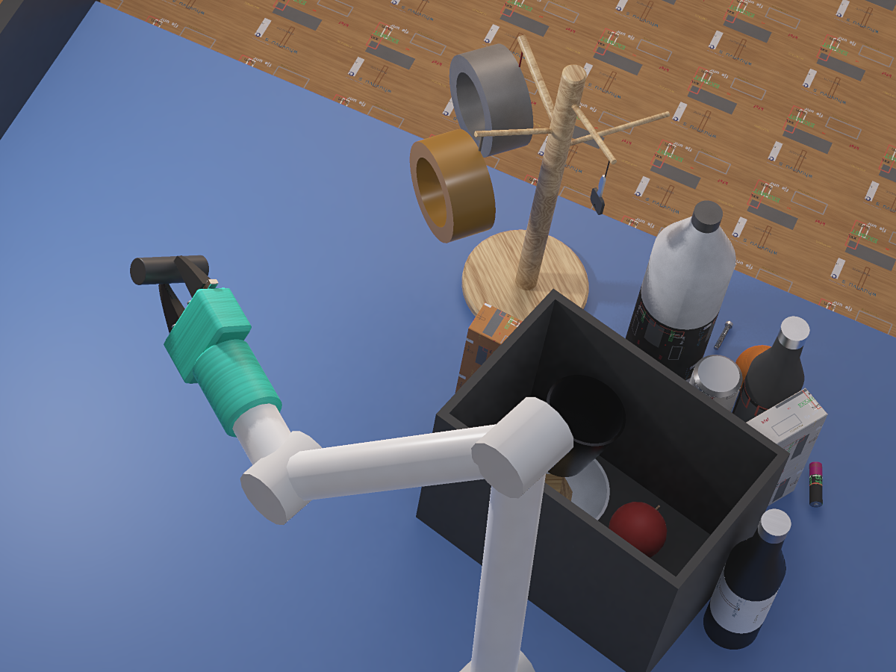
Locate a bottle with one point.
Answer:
(748, 584)

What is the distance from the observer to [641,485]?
2.886 meters

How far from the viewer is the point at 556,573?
2.719 metres

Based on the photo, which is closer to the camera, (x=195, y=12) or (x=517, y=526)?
(x=517, y=526)

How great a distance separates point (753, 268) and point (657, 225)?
160 millimetres

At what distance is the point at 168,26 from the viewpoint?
413.6 cm

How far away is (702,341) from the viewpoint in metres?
2.856

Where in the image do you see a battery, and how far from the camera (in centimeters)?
[815, 484], 289.6 centimeters

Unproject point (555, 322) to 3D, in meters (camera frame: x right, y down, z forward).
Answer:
(0.113, -0.014, 2.772)

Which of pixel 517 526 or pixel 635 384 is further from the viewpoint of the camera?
pixel 635 384

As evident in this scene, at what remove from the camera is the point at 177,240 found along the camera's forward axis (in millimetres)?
2996

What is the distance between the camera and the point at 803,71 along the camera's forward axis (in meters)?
4.220

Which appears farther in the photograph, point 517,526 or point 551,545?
point 551,545

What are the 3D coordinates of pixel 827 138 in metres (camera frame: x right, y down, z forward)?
(0.596, -0.310, 4.154)

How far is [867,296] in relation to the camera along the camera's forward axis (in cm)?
400.2

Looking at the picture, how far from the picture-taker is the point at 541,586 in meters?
2.761

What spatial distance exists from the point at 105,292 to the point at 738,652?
2.634 feet

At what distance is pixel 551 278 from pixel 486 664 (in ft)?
1.976

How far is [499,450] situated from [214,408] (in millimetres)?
359
